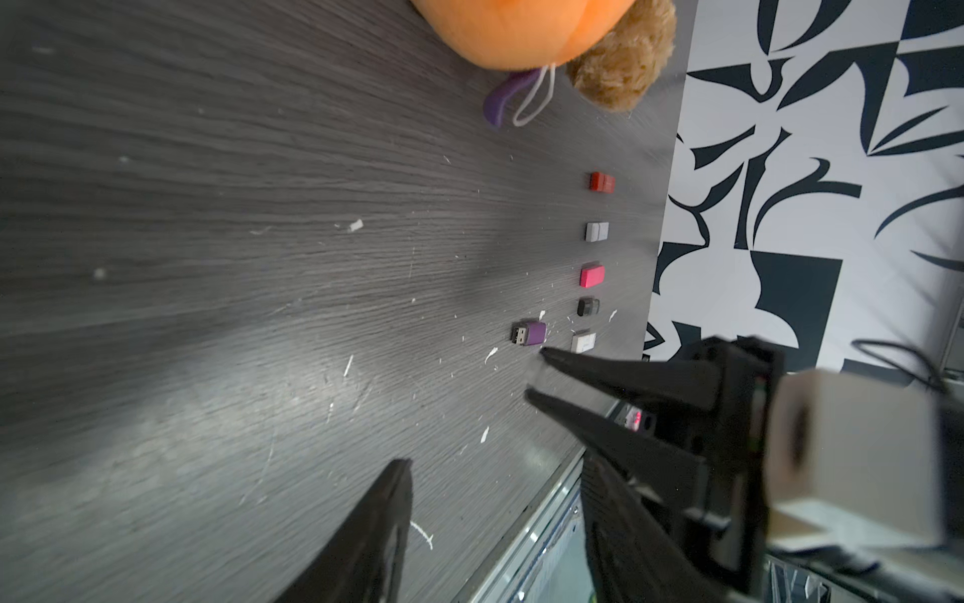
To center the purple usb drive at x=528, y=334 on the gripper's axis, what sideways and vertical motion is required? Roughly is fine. 0.03 meters right and 0.06 meters down
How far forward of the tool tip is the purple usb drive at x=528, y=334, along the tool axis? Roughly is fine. approximately 0.16 meters
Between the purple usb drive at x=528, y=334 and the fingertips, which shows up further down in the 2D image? the fingertips
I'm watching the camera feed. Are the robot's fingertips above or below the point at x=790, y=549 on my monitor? above
